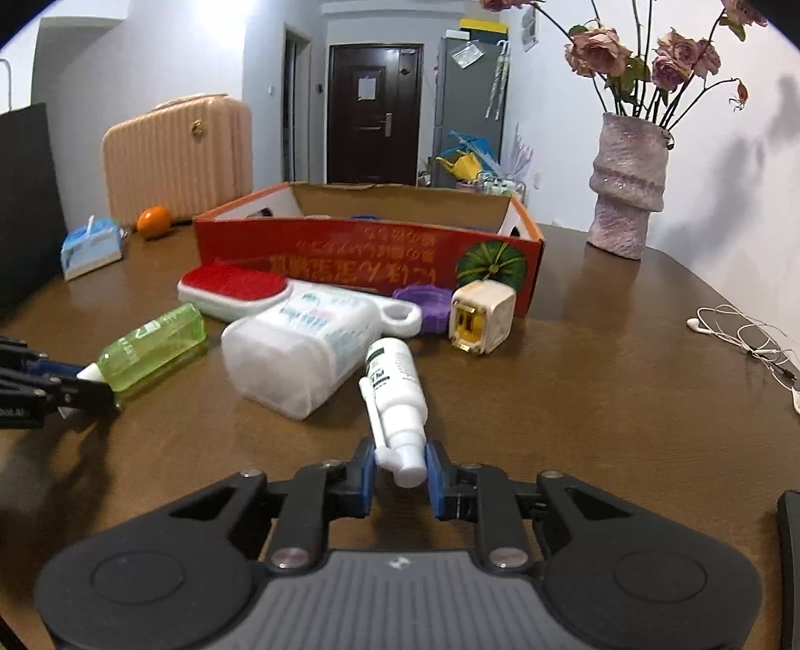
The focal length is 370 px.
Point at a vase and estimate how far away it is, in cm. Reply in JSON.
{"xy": [627, 199], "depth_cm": 47.1}
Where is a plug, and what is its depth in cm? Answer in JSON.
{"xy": [482, 322], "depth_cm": 24.9}
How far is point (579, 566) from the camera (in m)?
0.054
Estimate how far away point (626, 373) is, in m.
0.255
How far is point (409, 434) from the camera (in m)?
0.154
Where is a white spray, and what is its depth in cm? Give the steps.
Pixel: (394, 385)
Opposite edges: (369, 419), (427, 406)
Size in pixels = sqrt((427 - 369)^2 + (419 - 406)^2) = 59 px
Physical size ≈ 2.8 cm
Depth = focal length * physical size / size in pixels = 370 * 2.8 / 59 = 17.6 cm
